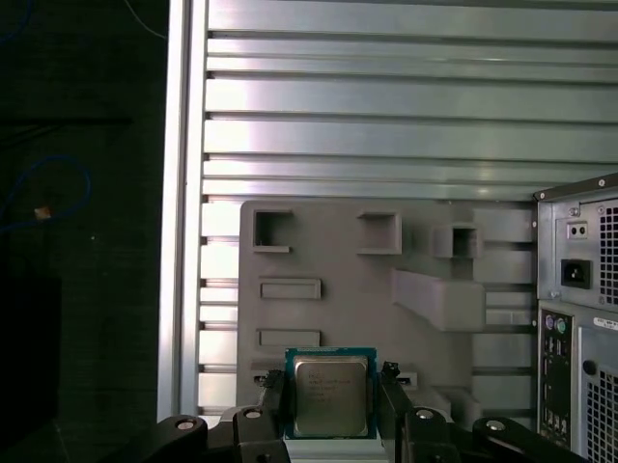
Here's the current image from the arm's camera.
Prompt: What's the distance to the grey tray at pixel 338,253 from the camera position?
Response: It's roughly 35.6 centimeters from the lens.

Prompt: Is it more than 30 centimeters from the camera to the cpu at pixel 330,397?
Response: nope

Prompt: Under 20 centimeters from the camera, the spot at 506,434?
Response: yep

